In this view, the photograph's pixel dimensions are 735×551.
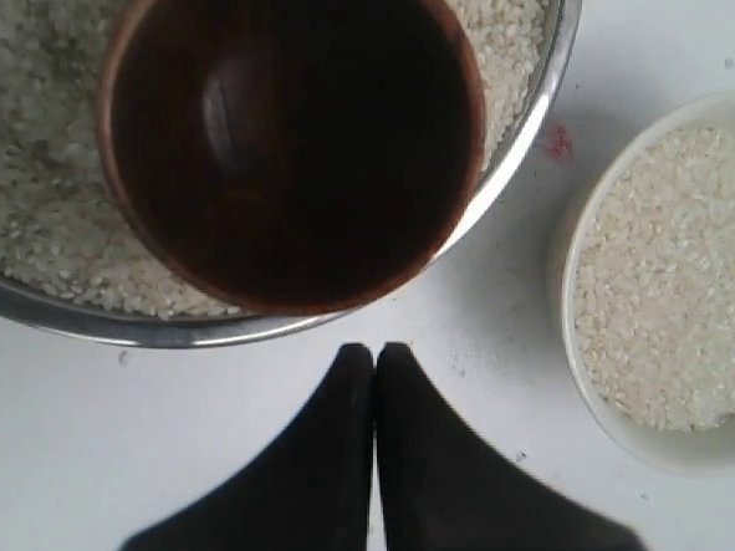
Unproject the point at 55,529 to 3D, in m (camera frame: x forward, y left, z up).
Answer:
(0.216, 0.107, -0.087)

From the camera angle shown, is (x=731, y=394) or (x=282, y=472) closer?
(x=282, y=472)

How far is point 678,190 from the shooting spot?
8.19 inches

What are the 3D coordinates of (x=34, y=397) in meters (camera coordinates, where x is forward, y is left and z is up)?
(0.207, 0.111, -0.040)

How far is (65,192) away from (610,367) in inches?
7.02

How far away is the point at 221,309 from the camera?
0.18m

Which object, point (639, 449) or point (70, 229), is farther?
point (639, 449)

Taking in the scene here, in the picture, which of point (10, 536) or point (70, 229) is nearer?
point (70, 229)

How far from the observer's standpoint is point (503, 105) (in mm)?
193

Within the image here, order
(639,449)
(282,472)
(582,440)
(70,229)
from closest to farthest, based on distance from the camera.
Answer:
(282,472) → (70,229) → (639,449) → (582,440)

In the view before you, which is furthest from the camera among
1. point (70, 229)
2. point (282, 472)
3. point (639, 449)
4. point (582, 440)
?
point (582, 440)

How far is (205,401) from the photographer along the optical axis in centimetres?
22.1

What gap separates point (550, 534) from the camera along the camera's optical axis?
0.06 meters

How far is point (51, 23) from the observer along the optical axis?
153 mm

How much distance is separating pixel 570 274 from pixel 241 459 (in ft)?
0.44

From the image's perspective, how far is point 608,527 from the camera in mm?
63

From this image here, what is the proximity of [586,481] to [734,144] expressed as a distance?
5.85 inches

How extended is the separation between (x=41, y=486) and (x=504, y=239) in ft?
0.61

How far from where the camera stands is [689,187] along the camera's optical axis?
20.9 centimetres

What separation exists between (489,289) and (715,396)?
0.09 meters

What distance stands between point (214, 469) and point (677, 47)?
24.0cm

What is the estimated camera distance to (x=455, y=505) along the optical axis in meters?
0.07

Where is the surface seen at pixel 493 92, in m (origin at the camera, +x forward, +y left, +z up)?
(0.191, -0.039, 0.057)
